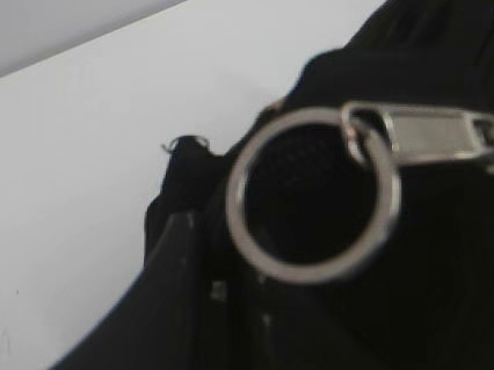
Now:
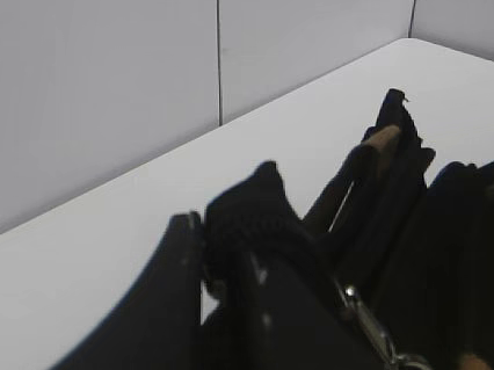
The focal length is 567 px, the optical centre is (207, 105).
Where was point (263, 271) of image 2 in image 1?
on the gripper
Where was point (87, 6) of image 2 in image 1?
out of view
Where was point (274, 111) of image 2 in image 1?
out of view
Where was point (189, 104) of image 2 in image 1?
out of view
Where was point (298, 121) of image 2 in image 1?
out of view
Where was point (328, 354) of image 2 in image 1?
on the gripper
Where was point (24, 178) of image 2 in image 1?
[7, 22]
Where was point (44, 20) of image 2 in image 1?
out of view
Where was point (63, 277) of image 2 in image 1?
[54, 130]
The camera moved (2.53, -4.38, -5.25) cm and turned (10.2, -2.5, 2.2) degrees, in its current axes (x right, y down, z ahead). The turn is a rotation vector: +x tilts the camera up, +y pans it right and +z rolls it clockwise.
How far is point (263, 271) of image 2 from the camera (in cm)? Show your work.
Match in image 1: it moves with the camera, so can't triangulate
Depth ≈ 9.1 cm
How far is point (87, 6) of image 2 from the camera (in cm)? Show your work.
Match in image 1: out of view, so can't triangulate
Depth ≈ 49.1 cm
